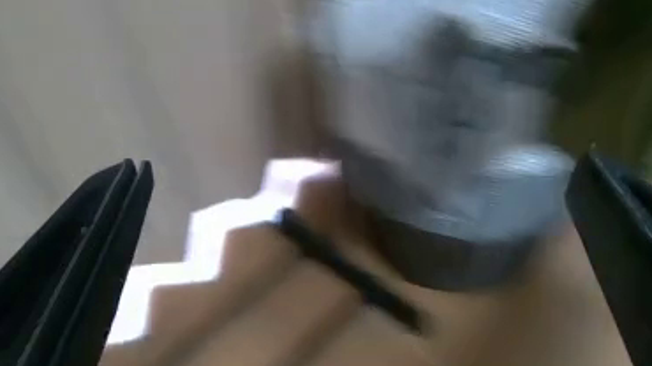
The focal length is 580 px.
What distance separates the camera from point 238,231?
1.144 metres

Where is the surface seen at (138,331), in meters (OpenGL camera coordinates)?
(-0.335, -0.264, -1.013)

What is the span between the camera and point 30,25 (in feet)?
2.252

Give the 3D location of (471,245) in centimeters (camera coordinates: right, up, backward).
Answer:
(22.6, -9.6, -90.6)

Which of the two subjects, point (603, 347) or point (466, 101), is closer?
point (466, 101)

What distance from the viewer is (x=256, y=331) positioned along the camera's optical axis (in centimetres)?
100.1

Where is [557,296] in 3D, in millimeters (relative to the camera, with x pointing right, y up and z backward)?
(406, -199, -1014)

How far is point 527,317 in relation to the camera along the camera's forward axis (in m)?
0.990

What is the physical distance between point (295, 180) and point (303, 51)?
0.953 ft

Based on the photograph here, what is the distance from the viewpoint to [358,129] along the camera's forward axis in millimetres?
831

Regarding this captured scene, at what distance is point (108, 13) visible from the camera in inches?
29.10

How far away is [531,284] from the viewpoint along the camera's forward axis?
1034 millimetres

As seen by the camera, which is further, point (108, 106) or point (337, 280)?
point (337, 280)

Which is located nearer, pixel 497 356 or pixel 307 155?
pixel 497 356

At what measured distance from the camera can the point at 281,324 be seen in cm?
100.9

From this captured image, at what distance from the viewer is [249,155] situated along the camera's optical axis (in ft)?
3.599

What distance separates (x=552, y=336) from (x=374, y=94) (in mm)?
536

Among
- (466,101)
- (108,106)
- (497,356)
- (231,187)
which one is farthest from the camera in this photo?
(231,187)

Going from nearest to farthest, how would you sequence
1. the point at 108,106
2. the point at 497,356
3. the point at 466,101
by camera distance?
the point at 466,101 < the point at 108,106 < the point at 497,356

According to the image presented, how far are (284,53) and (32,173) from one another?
465 mm

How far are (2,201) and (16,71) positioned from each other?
0.568ft

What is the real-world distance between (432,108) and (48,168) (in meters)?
0.527

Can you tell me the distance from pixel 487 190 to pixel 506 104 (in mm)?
133
